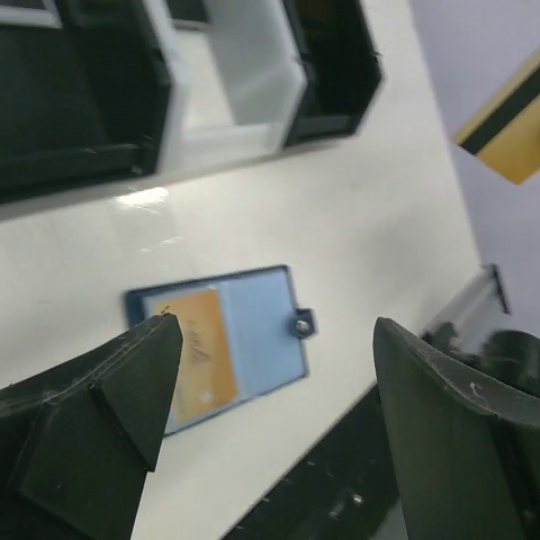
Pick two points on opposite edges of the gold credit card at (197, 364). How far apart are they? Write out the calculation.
Real size ≈ 8.8 cm
Edge pixels: (183, 294), (207, 412)
Size in pixels = sqrt((207 - 183)^2 + (412 - 294)^2) = 120 px
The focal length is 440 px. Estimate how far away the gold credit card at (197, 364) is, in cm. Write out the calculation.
Depth = focal length * real size / size in pixels = 440 * 8.8 / 120 = 32.3 cm
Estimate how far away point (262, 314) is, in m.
0.366
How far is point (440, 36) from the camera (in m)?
0.660
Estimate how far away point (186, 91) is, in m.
0.257
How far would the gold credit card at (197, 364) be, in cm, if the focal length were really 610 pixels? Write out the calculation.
Depth = focal length * real size / size in pixels = 610 * 8.8 / 120 = 44.7 cm
